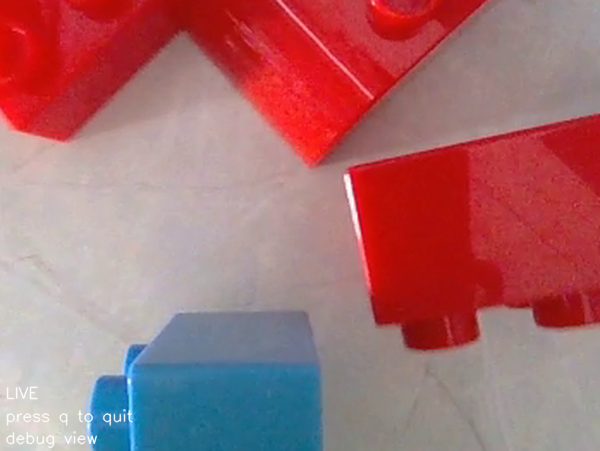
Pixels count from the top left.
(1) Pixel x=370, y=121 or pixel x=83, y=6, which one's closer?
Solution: Pixel x=83, y=6.
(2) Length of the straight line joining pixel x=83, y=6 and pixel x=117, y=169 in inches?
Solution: 1.2 inches.
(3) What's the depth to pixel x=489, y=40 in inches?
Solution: 4.3 inches.
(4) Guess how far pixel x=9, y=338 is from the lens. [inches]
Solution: 4.5 inches.
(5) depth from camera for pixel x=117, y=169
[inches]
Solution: 4.5 inches.
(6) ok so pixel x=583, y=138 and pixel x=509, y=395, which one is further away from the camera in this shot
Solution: Pixel x=509, y=395.
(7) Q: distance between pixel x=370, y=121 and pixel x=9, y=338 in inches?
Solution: 2.9 inches.
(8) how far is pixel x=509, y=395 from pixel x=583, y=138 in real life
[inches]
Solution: 1.9 inches.
